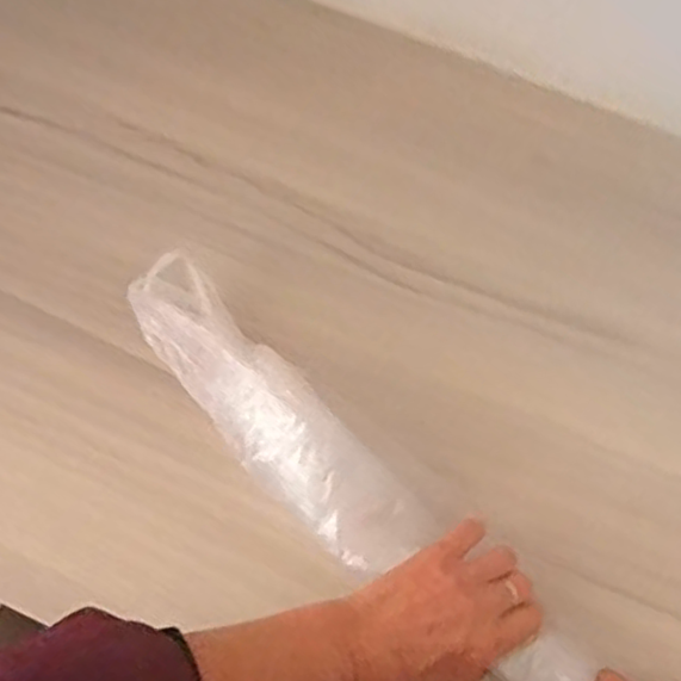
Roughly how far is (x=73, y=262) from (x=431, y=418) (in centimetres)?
29.0

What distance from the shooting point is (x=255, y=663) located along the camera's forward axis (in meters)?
0.379

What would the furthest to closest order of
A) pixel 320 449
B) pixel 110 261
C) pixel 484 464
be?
pixel 110 261 → pixel 484 464 → pixel 320 449

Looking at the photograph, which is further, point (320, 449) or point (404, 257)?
point (404, 257)

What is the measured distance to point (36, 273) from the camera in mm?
607

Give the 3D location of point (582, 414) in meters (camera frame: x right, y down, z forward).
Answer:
(0.177, 0.054, 0.562)

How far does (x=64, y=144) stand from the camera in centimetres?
64.1

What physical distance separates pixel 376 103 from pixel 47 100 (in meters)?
0.260

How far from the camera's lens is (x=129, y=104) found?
633 mm

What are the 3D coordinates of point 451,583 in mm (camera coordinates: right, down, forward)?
(64, 140, 443)

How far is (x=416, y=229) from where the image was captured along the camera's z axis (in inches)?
23.49

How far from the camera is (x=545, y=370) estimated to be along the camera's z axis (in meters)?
0.578

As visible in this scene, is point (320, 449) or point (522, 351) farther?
point (522, 351)

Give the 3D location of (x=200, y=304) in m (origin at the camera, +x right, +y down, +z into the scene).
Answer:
(-0.095, -0.024, 0.553)

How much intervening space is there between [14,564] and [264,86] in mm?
377

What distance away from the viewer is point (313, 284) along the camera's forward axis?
593 mm

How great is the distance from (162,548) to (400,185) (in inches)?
12.51

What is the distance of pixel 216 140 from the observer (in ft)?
1.988

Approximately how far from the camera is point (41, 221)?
0.621 meters

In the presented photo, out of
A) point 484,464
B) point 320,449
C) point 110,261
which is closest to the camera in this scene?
point 320,449

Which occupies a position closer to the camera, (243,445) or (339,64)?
(243,445)

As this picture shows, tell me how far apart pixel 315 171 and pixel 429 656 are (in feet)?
1.147

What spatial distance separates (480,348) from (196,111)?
27.5 centimetres
